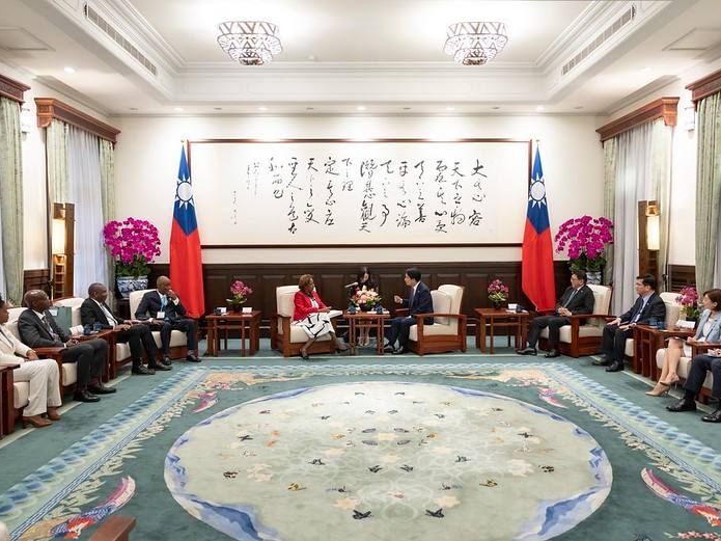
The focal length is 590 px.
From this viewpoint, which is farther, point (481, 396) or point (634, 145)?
point (634, 145)

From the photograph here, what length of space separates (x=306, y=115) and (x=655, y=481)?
7819mm

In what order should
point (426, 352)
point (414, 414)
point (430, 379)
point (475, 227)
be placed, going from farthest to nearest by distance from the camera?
point (475, 227)
point (426, 352)
point (430, 379)
point (414, 414)

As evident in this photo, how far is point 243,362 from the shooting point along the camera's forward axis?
8021 mm

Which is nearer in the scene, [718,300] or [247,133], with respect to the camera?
[718,300]

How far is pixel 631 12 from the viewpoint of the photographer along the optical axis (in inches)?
239

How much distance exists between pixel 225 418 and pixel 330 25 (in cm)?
491

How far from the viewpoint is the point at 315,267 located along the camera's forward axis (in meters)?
9.94

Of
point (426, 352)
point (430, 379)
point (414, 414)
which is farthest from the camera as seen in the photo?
point (426, 352)

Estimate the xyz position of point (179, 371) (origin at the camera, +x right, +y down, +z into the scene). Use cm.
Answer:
(-228, 127, 752)

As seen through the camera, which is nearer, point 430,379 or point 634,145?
point 430,379

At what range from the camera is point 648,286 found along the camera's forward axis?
7.03 meters

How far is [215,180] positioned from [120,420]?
5.39 metres

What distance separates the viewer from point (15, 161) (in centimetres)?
692

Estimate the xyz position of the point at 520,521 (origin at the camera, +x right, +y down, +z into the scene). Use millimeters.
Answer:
(890, 1397, 3252)

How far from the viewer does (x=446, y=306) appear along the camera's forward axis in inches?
342

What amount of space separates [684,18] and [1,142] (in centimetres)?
742

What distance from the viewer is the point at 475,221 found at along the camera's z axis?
9.91m

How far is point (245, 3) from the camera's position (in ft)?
22.0

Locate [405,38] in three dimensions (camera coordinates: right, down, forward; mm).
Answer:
(596, -3081, 7832)

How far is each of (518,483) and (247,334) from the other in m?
6.78

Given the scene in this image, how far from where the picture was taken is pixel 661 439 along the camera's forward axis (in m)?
4.59

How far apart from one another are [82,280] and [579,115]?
8.32 meters
